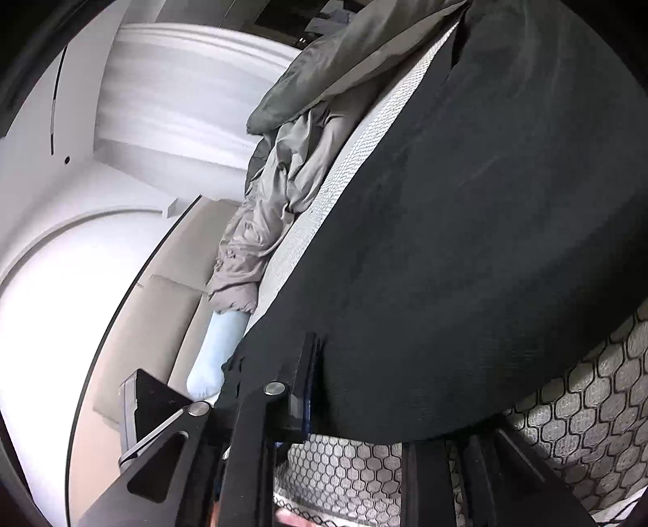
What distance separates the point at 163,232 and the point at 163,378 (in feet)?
4.098

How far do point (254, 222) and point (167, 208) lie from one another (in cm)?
155.3

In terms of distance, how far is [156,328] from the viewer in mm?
1214

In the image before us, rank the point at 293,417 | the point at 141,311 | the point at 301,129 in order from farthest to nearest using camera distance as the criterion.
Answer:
the point at 141,311
the point at 301,129
the point at 293,417

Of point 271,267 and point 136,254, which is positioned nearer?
point 271,267

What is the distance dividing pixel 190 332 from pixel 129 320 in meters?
0.432

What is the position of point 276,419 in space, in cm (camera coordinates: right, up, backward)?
(-1.8, -4.5, -6.8)

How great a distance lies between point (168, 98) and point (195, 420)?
2.296 m

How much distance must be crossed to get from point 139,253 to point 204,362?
4.229ft

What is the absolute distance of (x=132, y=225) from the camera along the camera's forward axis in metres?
1.609

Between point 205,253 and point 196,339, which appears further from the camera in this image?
point 205,253

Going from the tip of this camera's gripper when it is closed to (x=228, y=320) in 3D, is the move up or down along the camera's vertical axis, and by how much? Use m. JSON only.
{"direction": "down", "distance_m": 0.136}

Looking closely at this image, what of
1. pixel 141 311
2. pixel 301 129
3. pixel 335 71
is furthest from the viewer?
pixel 141 311

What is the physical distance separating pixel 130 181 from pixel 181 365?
77.72 inches

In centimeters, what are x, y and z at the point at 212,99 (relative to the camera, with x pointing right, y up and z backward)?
(-87.5, 130.1, -134.5)

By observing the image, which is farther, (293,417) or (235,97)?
(235,97)

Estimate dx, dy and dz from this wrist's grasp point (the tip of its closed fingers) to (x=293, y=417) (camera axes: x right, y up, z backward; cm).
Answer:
(-1.3, -0.7, 6.0)

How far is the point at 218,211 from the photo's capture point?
203.0 cm

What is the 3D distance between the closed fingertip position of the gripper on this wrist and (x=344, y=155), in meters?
0.575

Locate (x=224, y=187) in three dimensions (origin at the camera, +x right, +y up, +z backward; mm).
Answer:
(-942, 786, -1961)

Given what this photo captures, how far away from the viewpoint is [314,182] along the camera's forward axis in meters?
0.689

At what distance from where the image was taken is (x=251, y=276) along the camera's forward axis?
97.1 centimetres

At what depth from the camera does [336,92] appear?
19.36 inches

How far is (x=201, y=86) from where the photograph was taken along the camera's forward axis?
125.1cm

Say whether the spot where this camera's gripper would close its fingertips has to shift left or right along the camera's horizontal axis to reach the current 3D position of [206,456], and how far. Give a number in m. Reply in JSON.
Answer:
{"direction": "left", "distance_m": 0.037}

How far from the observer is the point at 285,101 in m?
0.565

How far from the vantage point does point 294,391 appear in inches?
3.10
